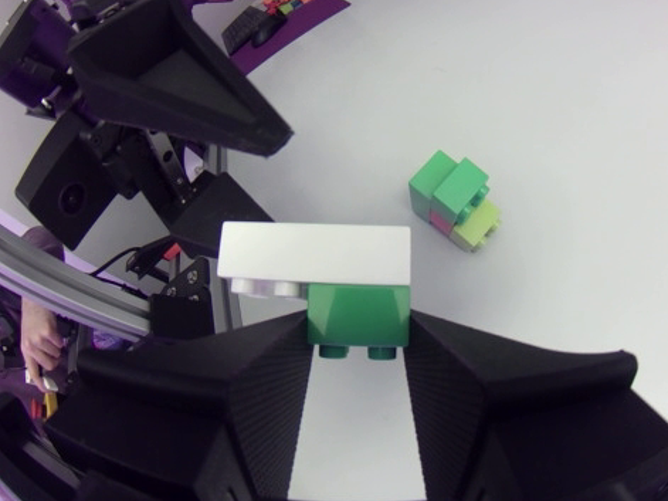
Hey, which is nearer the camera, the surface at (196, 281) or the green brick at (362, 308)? green brick at (362, 308)
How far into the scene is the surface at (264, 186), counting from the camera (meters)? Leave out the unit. 0.388
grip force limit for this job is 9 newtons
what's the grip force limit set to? 9 newtons
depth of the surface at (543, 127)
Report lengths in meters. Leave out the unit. 0.224
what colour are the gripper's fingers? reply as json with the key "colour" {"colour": "black"}
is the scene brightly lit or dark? brightly lit
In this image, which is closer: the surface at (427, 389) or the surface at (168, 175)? surface at (427, 389)
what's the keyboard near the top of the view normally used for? it's used for typing on a computer.
